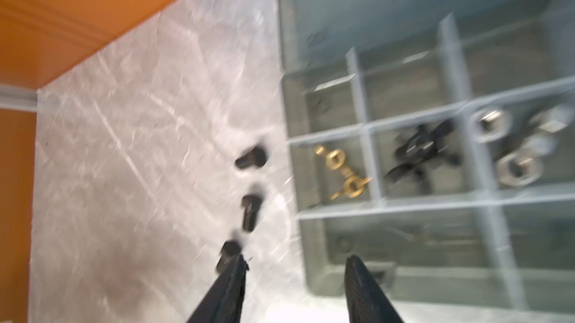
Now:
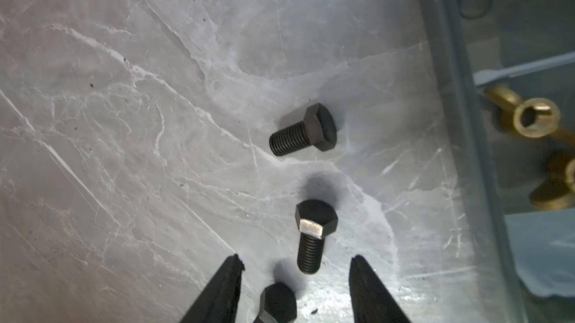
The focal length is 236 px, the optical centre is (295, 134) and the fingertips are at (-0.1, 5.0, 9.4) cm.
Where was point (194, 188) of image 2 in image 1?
[199, 186]
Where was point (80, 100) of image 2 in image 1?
[148, 132]
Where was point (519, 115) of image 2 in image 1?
[329, 158]
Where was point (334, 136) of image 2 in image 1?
[263, 161]
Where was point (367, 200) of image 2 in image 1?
[278, 196]
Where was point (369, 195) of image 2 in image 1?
[279, 193]
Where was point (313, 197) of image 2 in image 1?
[254, 194]
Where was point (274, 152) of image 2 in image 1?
[238, 168]
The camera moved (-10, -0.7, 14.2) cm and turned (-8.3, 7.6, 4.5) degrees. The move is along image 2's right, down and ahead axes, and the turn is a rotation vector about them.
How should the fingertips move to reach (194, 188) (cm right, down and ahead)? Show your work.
In image 1: (199, 186)
Lens distortion: small
Without the rotation = (199, 186) rotated by (8.3, -7.6, -4.5) degrees = (166, 162)
Disparity in x = 166 - 194 = -28 px
Pixels from centre = 166 - 295 = -129 px
Depth = (focal length · move right - pixels from centre · move ahead) / disparity = (236 · (-10) - (-129) · 14.2) / (-28) = (-2360 - (-1831.8)) / (-28) = -528.2 / (-28) = 18.9 cm
Right of the camera ≈ -8.1 cm
Down from the camera ≈ 4.0 cm
From the fingertips = (right, down, depth) - fingertips = (-8.1, 4.0, 18.9) - (-0.1, 5.0, 9.4) = (-8.0, -1.0, 9.5) cm
Between the fingers? no
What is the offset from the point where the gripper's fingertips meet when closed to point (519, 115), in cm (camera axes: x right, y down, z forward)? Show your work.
In image 1: (329, 158)
Lens distortion: small
Without the rotation = (329, 158) rotated by (8.3, -7.6, -4.5) degrees = (298, 122)
Disparity in x = 298 - 519 = -221 px
Pixels from centre = 298 - 295 = 3 px
Depth = (focal length · move right - pixels from centre · move ahead) / disparity = (236 · (-10) - 3 · 14.2) / (-221) = (-2360 - 42.6) / (-221) = -2402.6 / (-221) = 10.9 cm
Right of the camera = (x - centre x) · depth / focal length = (519 - 295) · 10.9 / 236 = 10.3 cm
Down from the camera = (y - centre y) · depth / focal length = (115 - 134) · 10.9 / 236 = -0.9 cm
From the fingertips = (right, down, depth) - fingertips = (10.3, -0.9, 10.9) - (-0.1, 5.0, 9.4) = (10.4, -5.9, 1.5) cm
Between the fingers? no
